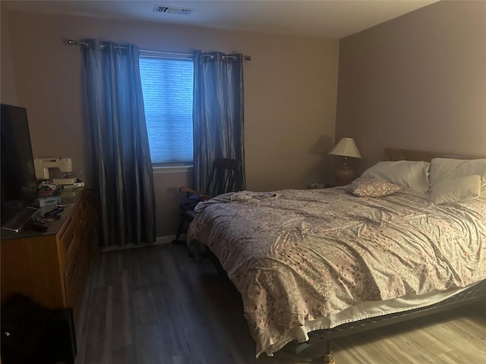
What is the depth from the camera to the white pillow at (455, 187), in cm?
259.2
